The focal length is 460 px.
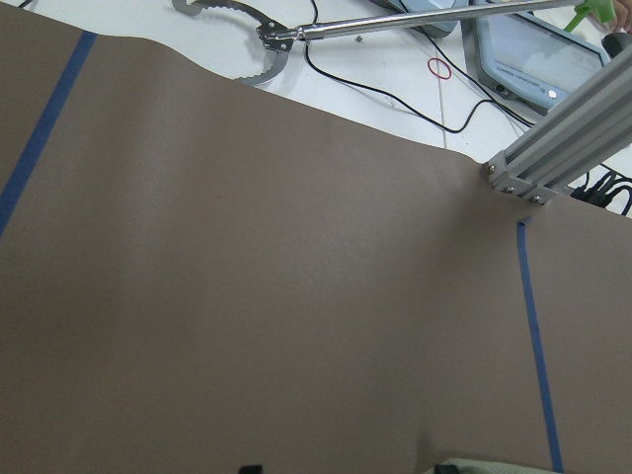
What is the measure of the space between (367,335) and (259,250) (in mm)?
97

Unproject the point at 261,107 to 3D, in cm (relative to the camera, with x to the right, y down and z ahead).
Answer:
(-4.6, -11.0, 38.2)

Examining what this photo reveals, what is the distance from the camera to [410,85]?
65.0 cm

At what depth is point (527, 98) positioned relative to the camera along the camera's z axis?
2.311 ft

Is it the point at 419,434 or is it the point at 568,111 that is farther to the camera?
the point at 568,111

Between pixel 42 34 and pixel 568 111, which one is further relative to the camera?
pixel 568 111

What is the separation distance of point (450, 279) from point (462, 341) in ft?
0.17

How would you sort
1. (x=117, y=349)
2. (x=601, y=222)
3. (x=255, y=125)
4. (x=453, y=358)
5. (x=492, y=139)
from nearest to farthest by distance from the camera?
(x=117, y=349)
(x=453, y=358)
(x=255, y=125)
(x=601, y=222)
(x=492, y=139)

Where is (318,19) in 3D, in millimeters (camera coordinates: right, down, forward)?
(3, -308, 642)

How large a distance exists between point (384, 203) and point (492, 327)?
0.434 ft

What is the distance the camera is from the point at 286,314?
0.31 metres

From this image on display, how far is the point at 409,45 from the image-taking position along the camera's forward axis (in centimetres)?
69.2

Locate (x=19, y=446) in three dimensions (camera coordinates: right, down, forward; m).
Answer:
(-0.146, 0.102, 0.224)

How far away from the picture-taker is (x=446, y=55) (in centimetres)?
71.9

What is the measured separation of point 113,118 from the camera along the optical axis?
32.5 centimetres

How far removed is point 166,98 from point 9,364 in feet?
0.69

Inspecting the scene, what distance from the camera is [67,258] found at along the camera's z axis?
272 mm

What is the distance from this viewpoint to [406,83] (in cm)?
64.8

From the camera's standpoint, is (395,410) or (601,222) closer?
(395,410)

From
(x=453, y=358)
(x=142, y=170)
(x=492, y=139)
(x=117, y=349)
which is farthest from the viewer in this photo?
(x=492, y=139)

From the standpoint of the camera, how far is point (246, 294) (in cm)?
30.4

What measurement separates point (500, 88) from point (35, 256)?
2.224 feet
